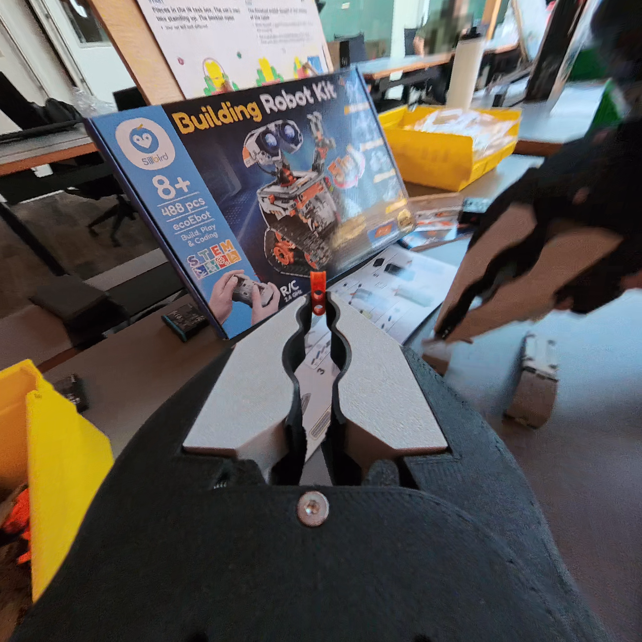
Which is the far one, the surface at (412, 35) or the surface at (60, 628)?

The surface at (412, 35)

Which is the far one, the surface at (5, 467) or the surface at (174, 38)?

The surface at (174, 38)

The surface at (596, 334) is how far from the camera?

28.0 centimetres

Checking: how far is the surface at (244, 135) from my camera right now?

28.4 centimetres

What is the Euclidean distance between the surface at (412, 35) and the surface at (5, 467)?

535.0 centimetres

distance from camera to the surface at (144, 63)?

28.2 centimetres

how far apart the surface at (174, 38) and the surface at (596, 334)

55.2 centimetres

